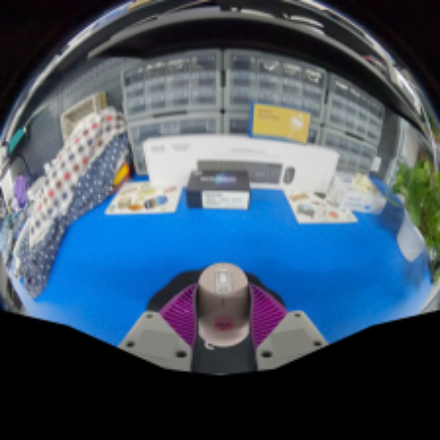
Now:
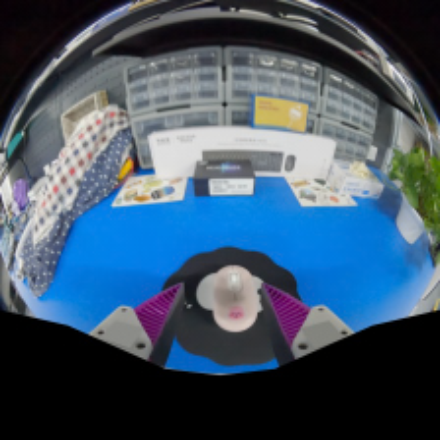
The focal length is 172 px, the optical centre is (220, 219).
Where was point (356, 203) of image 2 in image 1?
[356, 218]
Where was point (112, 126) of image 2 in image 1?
[109, 130]
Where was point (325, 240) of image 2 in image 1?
[320, 260]
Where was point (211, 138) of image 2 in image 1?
[207, 147]
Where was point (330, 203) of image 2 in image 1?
[329, 219]
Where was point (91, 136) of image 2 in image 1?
[87, 141]
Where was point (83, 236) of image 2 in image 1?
[76, 243]
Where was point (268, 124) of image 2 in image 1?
[267, 134]
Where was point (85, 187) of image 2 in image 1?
[80, 193]
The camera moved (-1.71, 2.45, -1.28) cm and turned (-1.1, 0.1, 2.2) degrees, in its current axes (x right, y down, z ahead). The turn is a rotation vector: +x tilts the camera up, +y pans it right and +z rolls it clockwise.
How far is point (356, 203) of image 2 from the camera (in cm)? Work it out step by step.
In image 1: (356, 218)
Lens distortion: too large to triangulate
Depth ≈ 40.1 cm
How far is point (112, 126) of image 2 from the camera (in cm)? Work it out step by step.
In image 1: (109, 130)
Lens distortion: too large to triangulate
Depth ≈ 43.6 cm
